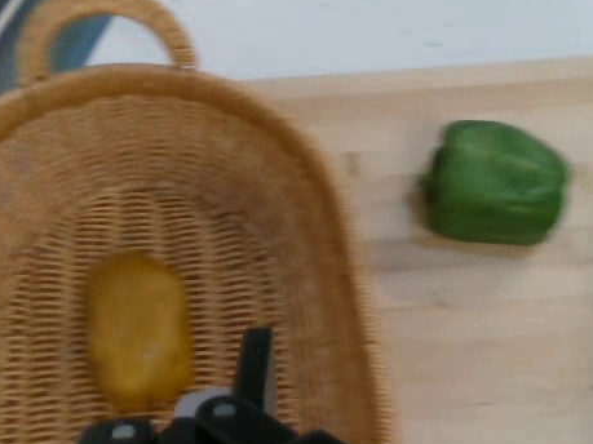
Query: How much distance separates the camera from the board at (492,343)?
Result: I'd say 47.7 cm.
Query: How much distance separates the camera from the pepper at (492,181)?
Result: I'd say 45.8 cm.
Query: How much distance separates the camera from the yellow vegetable at (137,331)?
Result: I'd say 41.7 cm.
